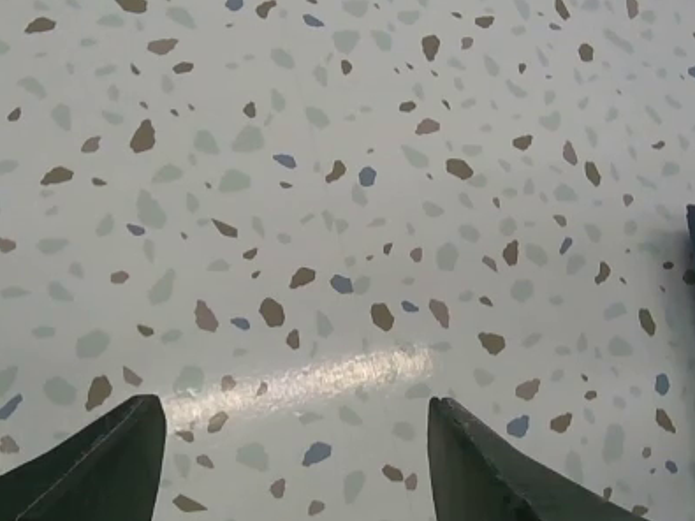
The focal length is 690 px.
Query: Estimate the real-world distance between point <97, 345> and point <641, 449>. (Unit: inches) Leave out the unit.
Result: 14.1
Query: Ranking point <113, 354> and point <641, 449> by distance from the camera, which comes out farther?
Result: point <641, 449>
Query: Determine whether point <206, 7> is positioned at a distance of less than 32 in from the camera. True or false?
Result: True
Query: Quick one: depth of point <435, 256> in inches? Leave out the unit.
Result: 18.3
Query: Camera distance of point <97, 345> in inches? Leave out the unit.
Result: 15.0
